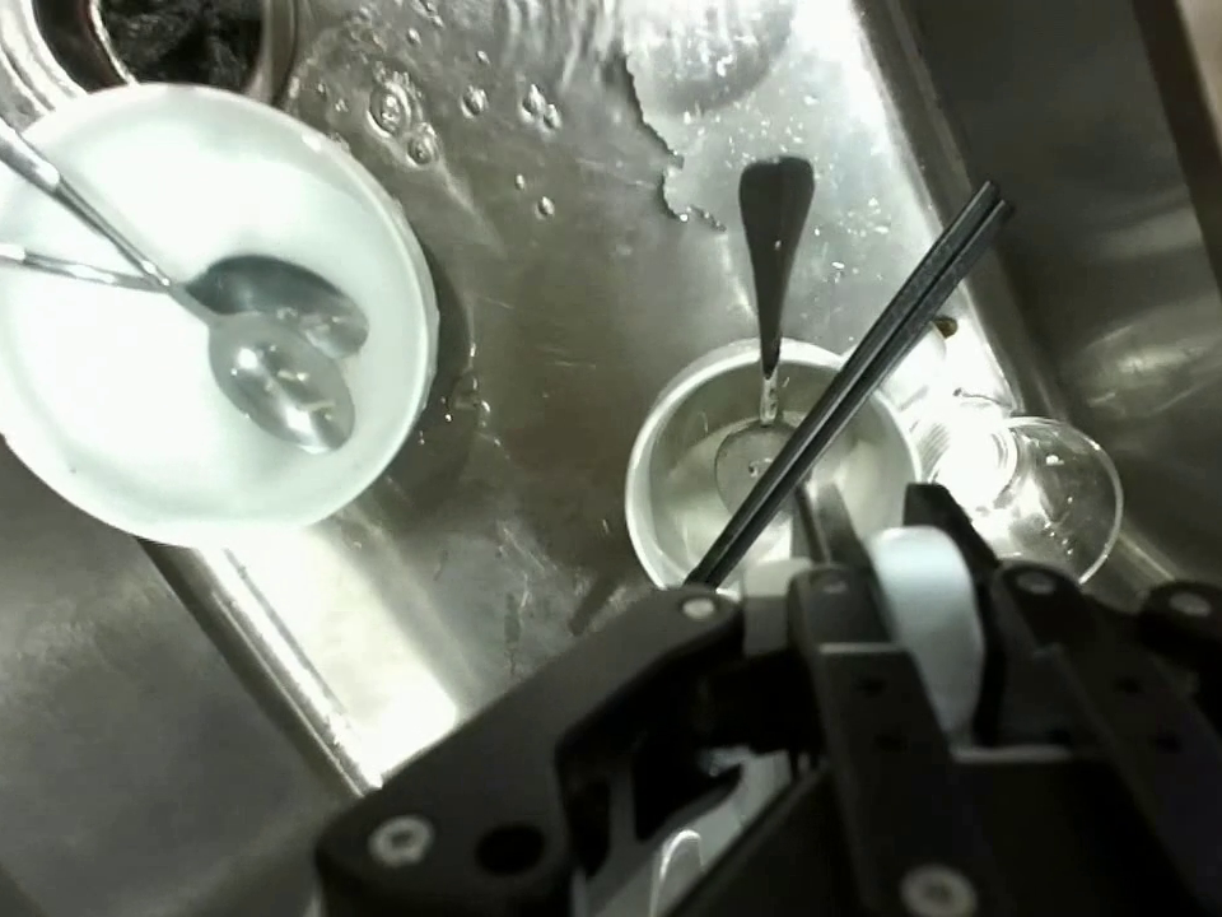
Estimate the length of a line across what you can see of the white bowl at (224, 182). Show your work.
Real size: about 16.5 cm
Edges: (90, 512), (305, 124)
Size in pixels = sqrt((305 - 90)^2 + (512 - 124)^2) = 444 px
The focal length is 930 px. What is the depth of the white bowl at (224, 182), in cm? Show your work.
Depth = focal length * real size / size in pixels = 930 * 16.5 / 444 = 34.6 cm
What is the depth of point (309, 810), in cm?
43.5
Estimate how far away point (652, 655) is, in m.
0.110
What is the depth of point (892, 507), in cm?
35.6
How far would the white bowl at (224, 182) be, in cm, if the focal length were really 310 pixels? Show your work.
Depth = focal length * real size / size in pixels = 310 * 16.5 / 444 = 11.5 cm
